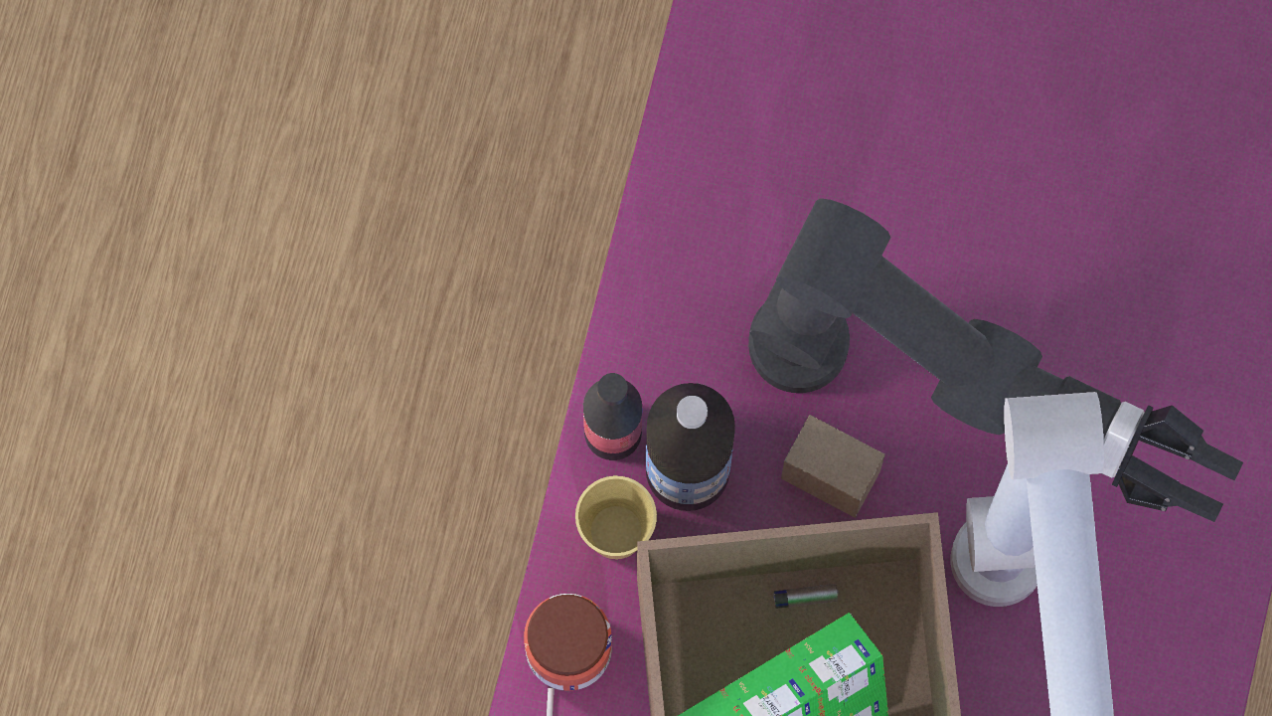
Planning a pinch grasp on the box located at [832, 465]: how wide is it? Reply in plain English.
It measures about 9 cm.

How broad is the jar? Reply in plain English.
roughly 9 cm

